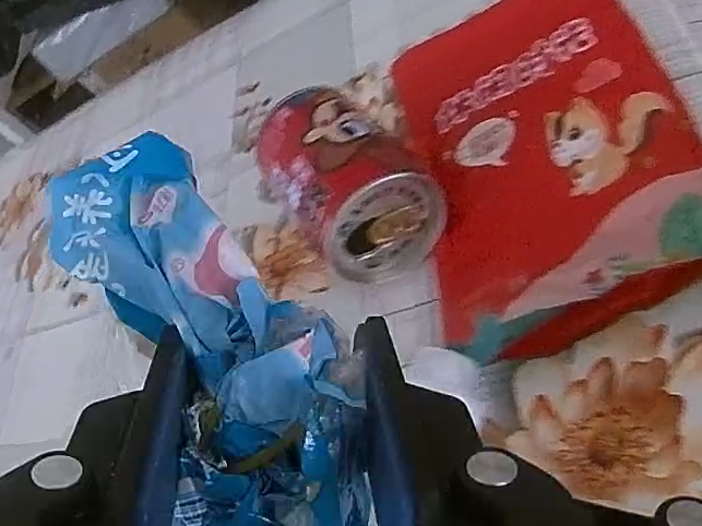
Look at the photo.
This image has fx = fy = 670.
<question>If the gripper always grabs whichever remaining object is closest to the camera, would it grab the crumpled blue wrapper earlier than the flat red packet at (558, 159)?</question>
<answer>yes</answer>
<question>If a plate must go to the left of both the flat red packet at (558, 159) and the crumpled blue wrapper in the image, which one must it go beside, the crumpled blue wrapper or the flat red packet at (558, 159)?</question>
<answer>the crumpled blue wrapper</answer>
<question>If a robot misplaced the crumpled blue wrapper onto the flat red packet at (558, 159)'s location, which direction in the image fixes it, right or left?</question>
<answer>left</answer>
